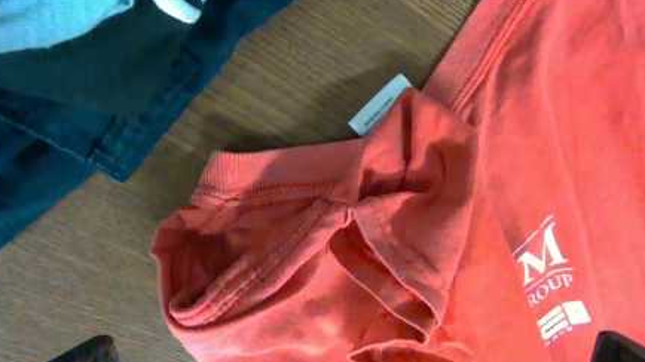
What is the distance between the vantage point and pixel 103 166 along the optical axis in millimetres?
169

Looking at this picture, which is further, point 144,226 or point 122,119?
point 144,226

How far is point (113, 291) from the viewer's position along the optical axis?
20.3cm

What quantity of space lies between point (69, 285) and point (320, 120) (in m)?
0.121

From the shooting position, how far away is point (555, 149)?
0.232 metres

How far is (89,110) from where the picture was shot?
16.2cm

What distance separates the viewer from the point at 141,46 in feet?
0.495

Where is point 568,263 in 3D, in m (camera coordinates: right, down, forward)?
(0.132, 0.044, 0.248)

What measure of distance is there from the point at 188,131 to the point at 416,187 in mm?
97

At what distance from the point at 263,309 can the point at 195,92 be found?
0.273 ft

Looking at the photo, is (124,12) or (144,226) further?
(144,226)

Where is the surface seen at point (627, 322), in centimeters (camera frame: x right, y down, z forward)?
(17.7, 8.2, 26.4)

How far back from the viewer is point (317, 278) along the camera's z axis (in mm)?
206

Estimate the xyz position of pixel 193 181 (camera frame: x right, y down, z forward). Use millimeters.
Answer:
(-52, 0, 203)

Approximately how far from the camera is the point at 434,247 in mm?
190

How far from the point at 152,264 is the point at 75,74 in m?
0.086

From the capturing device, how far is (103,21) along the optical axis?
0.473 ft

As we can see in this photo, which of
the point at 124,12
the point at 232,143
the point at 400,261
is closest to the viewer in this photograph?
the point at 124,12

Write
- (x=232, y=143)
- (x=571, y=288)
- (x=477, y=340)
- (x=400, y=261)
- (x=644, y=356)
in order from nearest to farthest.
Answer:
1. (x=644, y=356)
2. (x=400, y=261)
3. (x=232, y=143)
4. (x=477, y=340)
5. (x=571, y=288)

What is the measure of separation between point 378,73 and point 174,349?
0.491 feet

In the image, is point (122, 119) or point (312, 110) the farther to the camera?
point (312, 110)

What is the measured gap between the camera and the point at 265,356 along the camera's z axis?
21.1 cm

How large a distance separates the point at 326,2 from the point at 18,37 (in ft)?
0.379
